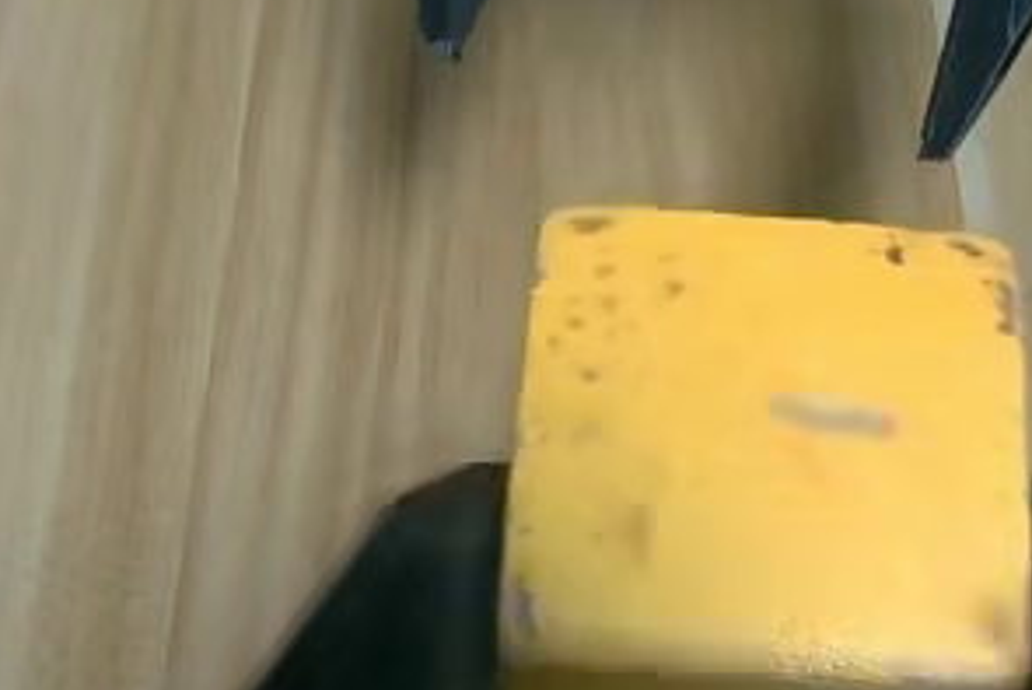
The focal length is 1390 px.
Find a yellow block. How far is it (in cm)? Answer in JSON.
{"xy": [771, 481], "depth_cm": 10.8}
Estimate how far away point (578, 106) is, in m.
0.274
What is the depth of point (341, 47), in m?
0.280
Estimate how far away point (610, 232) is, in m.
0.119
